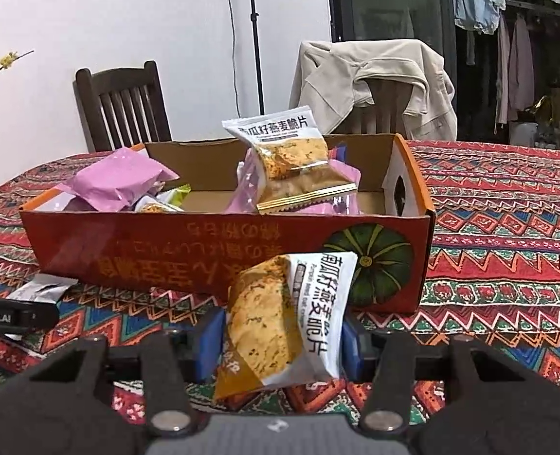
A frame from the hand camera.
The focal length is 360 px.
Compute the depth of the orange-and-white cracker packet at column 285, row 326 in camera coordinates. Approximately 4.7 inches
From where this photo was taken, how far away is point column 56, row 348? Approximately 8.0 inches
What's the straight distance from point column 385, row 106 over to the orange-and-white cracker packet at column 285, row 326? Approximately 45.0 inches
